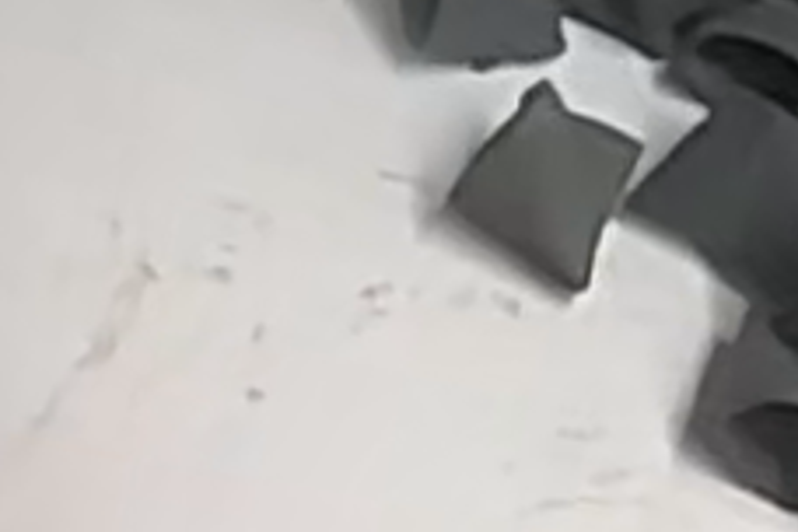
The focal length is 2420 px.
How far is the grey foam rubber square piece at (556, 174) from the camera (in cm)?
55.1
